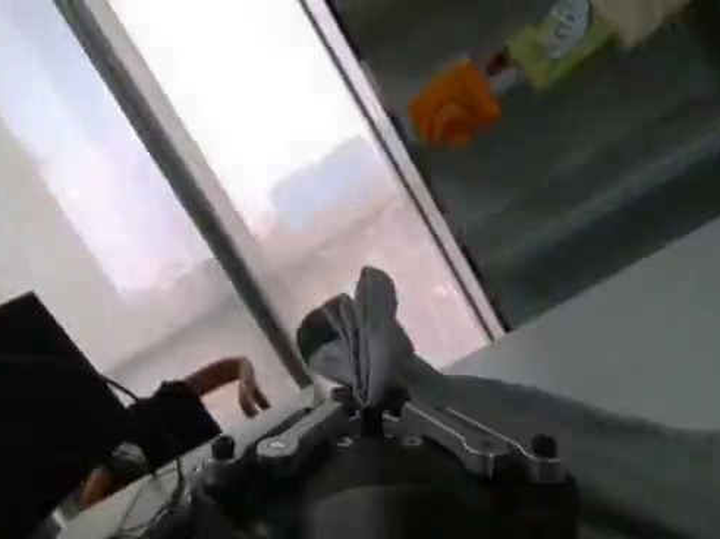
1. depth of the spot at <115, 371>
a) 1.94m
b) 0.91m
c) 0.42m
a
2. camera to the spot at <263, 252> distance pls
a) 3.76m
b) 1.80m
b
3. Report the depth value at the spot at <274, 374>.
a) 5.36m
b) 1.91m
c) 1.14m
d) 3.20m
b
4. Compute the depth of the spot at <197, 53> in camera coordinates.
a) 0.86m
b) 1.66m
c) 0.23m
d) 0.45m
b
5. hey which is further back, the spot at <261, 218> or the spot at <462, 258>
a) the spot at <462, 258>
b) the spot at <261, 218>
b
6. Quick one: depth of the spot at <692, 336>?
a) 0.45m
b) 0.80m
a
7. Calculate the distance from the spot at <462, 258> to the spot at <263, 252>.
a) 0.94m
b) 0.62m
a
